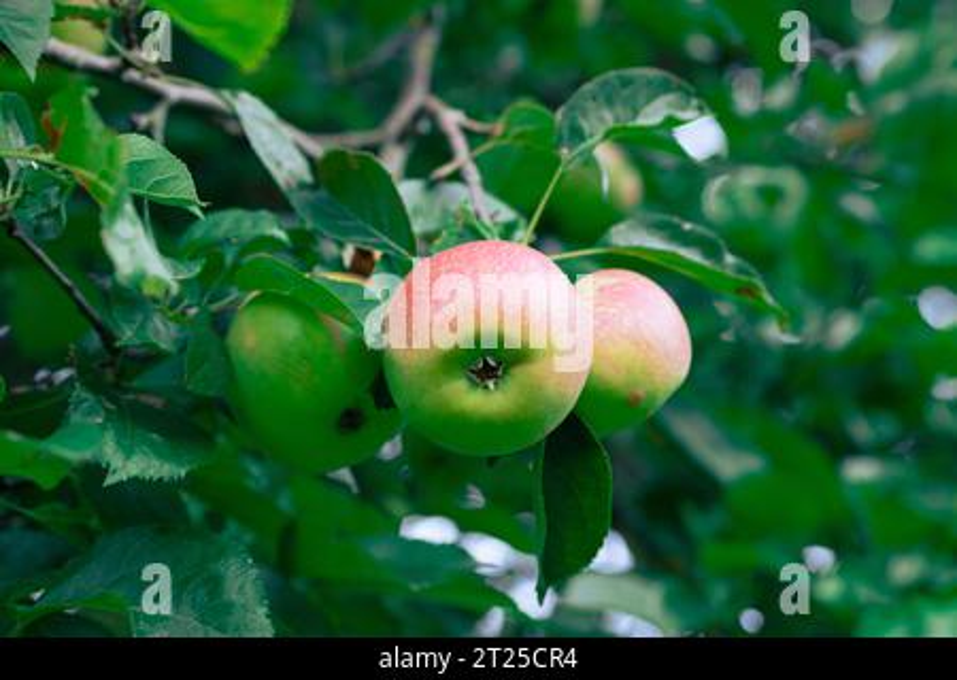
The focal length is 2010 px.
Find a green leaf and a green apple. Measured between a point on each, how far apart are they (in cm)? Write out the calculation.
Green leaf: at (192, 585), depth ≈ 63.8 cm
Green apple: at (485, 347), depth ≈ 60.0 cm
Offset in the image plane ≈ 12.0 cm
Depth offset = 63.8 - 60.0 = 3.8 cm
Distance = sqrt(offset in the image plane^2 + depth offset^2) = sqrt(12.0^2 + 3.8^2) = 12.6 cm
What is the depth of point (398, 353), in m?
0.611
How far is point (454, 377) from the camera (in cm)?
60.8
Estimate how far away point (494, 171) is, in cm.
77.9
